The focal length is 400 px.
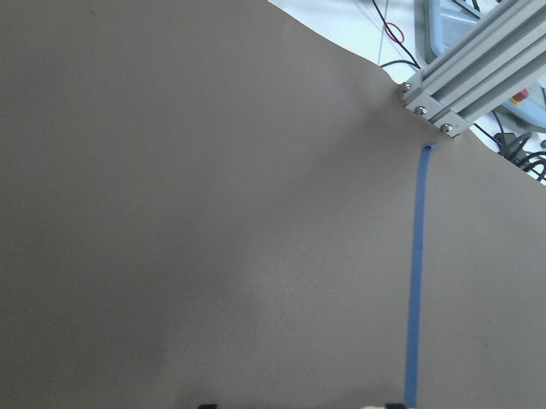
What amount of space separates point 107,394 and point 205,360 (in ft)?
0.155

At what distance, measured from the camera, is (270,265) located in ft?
0.799

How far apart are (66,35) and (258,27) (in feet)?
0.486

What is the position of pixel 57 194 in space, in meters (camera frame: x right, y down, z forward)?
(-0.110, -0.006, 0.202)

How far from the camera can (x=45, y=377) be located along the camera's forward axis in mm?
169

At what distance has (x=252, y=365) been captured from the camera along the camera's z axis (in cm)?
21.3

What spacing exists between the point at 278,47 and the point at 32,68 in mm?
183

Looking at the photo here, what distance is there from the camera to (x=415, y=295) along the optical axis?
0.290 m

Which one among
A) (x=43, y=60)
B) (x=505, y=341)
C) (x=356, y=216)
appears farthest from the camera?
(x=505, y=341)

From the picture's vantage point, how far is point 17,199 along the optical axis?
0.629 feet

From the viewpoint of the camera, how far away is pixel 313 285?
0.252 meters

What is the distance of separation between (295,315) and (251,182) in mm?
89

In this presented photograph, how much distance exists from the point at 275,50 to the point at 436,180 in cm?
18.1

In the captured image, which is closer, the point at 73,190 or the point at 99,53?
the point at 73,190

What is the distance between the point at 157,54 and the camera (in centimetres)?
26.7

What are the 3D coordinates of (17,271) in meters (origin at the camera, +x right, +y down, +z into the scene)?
(-0.116, 0.029, 0.180)

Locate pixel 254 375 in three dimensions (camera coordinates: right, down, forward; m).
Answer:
(-0.010, 0.090, 0.212)

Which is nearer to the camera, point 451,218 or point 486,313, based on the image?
point 486,313

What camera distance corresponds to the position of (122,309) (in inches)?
7.64

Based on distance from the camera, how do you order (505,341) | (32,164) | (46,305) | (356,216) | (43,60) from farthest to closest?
(505,341), (356,216), (43,60), (32,164), (46,305)

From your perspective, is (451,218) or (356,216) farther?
(451,218)

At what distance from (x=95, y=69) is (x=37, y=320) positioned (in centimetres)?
14.9

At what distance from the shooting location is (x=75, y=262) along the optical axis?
19.3 cm
